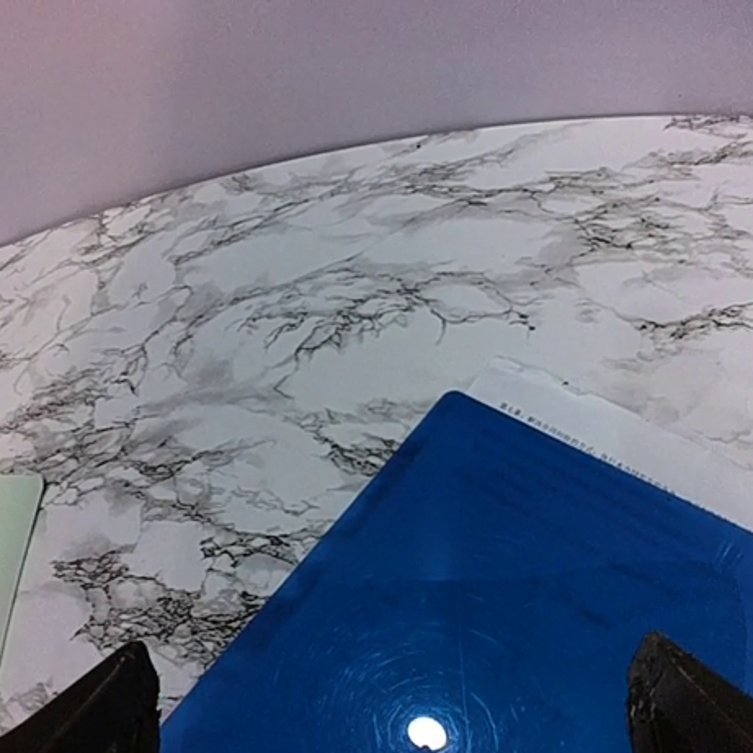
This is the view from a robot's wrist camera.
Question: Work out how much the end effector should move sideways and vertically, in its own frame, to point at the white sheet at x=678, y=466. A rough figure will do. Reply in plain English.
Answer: Aligning the claw with the white sheet at x=678, y=466 in the gripper frame takes 0.14 m right and 0.05 m down.

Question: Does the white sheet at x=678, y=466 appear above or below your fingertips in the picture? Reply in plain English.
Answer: The white sheet at x=678, y=466 appears above the fingertips in the picture.

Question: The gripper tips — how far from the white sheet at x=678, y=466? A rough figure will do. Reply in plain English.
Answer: The straight-line distance between the gripper tips and the white sheet at x=678, y=466 is 0.21 m.

